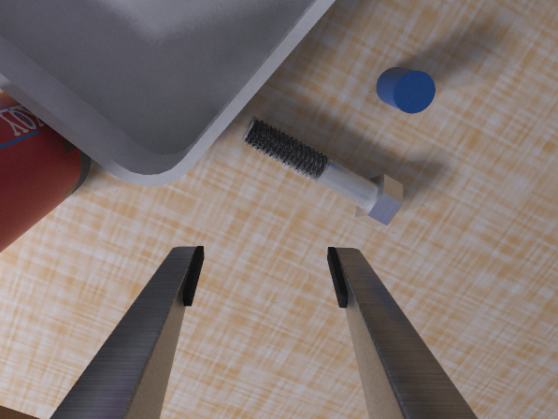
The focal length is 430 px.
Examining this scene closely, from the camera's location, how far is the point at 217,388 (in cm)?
29.8

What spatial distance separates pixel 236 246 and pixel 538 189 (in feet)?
0.588

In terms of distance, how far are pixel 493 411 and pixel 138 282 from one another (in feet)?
0.862

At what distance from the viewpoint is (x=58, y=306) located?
269mm

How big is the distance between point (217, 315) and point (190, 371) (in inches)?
1.92

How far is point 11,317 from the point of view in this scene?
0.271 meters

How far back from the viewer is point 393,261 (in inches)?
10.55

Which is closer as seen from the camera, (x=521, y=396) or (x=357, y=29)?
(x=357, y=29)

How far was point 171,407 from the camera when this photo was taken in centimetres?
30.3

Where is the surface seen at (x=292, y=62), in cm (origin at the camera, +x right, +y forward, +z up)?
(0.7, 22.2, 7.7)

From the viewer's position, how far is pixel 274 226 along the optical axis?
0.840ft

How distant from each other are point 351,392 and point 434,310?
0.268 feet

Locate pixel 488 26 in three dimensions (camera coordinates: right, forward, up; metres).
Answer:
(0.106, 0.221, 0.093)

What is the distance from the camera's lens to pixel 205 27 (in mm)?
211

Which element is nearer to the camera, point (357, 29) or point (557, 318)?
point (357, 29)

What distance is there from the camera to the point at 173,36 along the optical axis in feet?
0.695
